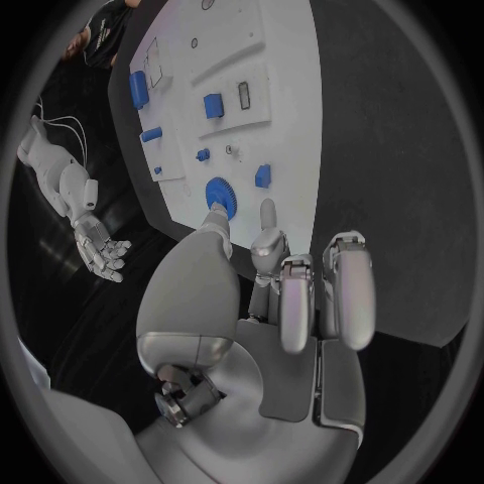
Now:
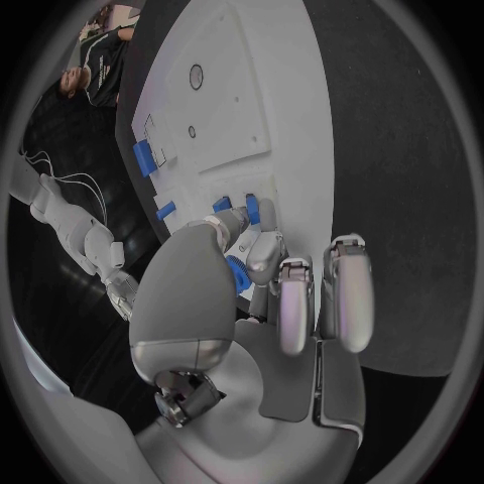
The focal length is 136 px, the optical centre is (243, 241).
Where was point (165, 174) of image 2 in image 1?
[157, 102]
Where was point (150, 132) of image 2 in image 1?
[151, 56]
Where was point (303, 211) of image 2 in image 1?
[294, 94]
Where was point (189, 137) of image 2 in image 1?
[190, 49]
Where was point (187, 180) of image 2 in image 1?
[178, 99]
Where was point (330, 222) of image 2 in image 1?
[321, 102]
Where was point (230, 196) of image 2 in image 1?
[222, 91]
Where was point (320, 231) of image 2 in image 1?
[312, 113]
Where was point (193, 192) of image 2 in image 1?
[183, 109]
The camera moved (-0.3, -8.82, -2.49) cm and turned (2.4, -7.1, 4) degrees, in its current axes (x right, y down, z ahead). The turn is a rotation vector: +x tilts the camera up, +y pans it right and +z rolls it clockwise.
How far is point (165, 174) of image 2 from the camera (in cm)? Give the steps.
Same point in image 1: (157, 102)
Lens distortion: too large to triangulate
Estimated depth ≈ 23.3 cm
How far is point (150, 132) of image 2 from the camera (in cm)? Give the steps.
Same point in image 1: (151, 56)
Lens distortion: too large to triangulate
Estimated depth ≈ 16.5 cm
